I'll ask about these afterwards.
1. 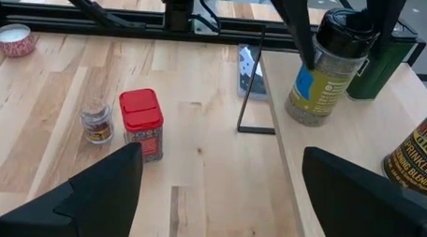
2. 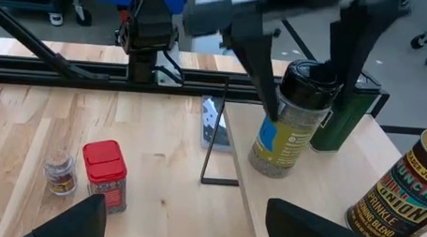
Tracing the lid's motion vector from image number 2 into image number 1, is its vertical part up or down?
up
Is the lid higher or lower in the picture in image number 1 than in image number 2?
higher
